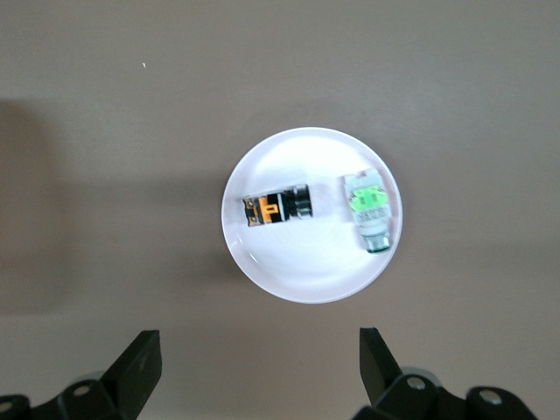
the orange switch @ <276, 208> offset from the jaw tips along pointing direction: 17.2 centimeters
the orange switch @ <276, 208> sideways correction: 0.8 centimeters right
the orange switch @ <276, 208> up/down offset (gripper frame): 4.3 centimeters up
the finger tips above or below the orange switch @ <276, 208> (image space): below
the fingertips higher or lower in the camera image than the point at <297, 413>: higher
